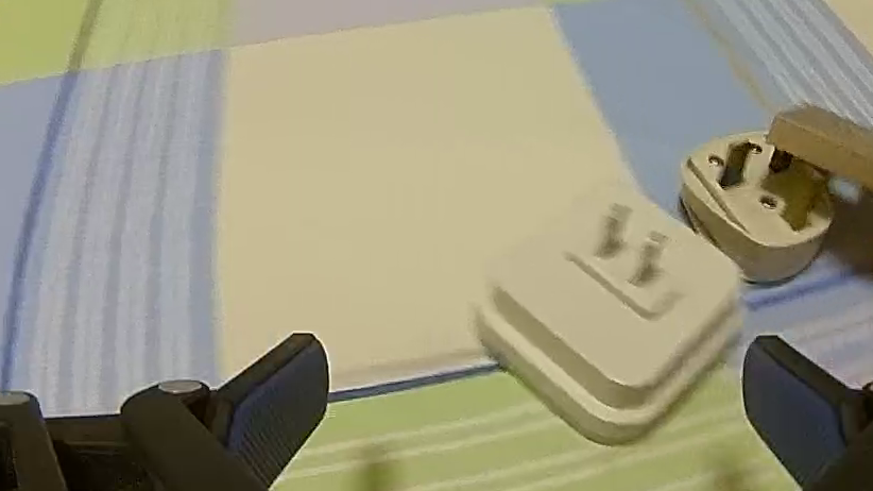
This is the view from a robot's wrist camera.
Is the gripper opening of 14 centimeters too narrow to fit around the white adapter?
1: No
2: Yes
1
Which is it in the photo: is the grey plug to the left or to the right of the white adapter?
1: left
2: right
2
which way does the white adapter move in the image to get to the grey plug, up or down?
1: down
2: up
2
